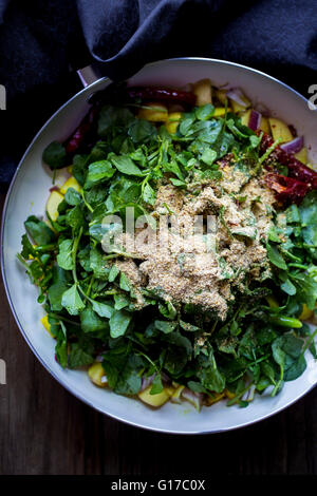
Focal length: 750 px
Find the distance between the yellow potato slice seen at column 155, row 398 and the watercress leaf seen at column 123, row 370. Use centimetres. Tell me briefly.
They're about 3.5 cm apart.
Could you tell me how far apart the spot at pixel column 64, row 60 and the dried red chili pepper seen at column 142, row 95 really are (centimetres)? Tell me briefly.
approx 6.8 cm
Say the depth of the watercress leaf seen at column 123, row 370. Use centimetres. Tell me briefly.
The depth is 57.6 cm.
distance camera the dried red chili pepper seen at column 142, row 95
Use centimetres. Tell me briefly.
Depth: 58.0 cm.
the yellow potato slice seen at column 155, row 398 further than 28 cm from cam
Return a boolean.
True
depth from camera for the spot at pixel column 151, row 144
Use centimetres. Tell me briefly.
That's 57.1 cm.
